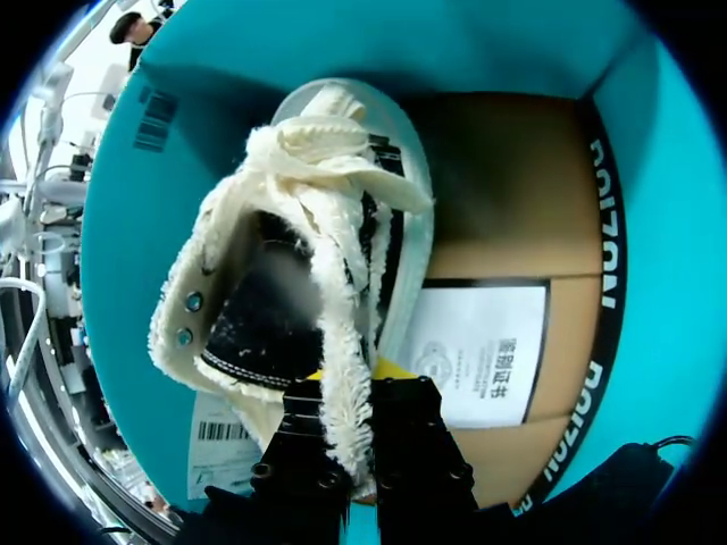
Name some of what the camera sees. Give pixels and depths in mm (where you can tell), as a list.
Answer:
- white printed sheet (477,348): 142 mm
- cream fleece-trimmed shoe (295,262)
- teal cardboard shoebox (499,57)

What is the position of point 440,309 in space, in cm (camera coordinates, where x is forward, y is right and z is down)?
(15.1, 4.9, 2.6)

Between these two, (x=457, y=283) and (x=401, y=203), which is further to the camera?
(x=457, y=283)

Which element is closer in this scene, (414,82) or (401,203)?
(401,203)

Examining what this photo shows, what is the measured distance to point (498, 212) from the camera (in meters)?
0.135

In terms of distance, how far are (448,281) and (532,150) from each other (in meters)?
0.112

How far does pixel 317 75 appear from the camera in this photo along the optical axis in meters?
0.116

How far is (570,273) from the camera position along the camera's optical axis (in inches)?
4.58

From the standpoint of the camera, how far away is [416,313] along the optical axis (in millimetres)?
157

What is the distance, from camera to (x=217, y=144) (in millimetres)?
126

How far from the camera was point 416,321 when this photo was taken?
6.17 inches

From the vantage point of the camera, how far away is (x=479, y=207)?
0.456 feet

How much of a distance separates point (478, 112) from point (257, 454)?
308 millimetres

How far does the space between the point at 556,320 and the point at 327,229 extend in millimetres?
155

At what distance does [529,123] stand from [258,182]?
0.178 metres

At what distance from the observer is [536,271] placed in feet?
0.415

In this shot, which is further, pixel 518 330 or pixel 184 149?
pixel 518 330

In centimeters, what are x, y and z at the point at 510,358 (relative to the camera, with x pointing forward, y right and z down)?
(13.3, 9.9, 6.1)
